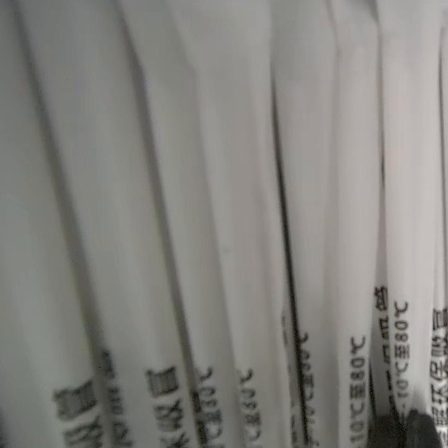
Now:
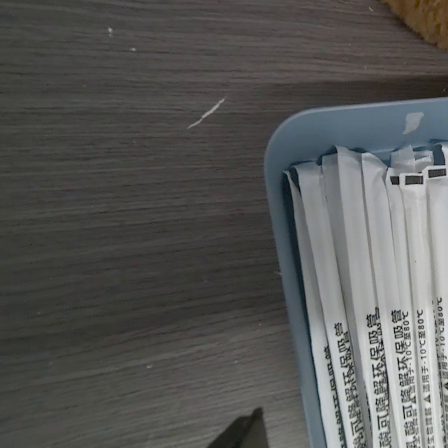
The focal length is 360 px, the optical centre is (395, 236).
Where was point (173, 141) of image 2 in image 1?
out of view
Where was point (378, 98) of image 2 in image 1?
out of view
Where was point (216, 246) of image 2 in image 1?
out of view
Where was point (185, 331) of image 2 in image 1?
out of view
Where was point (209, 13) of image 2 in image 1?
out of view
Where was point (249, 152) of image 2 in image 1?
out of view
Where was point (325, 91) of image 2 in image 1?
out of view
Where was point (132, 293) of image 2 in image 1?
out of view
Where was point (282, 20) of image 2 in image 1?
out of view
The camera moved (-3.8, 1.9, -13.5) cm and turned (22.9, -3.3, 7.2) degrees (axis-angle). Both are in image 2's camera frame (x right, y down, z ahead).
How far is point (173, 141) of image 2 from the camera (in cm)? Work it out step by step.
Match in image 1: out of view, so can't triangulate
Depth by eye ≈ 18.2 cm
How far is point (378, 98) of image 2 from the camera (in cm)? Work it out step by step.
Match in image 1: out of view, so can't triangulate
Depth by eye ≈ 21.8 cm
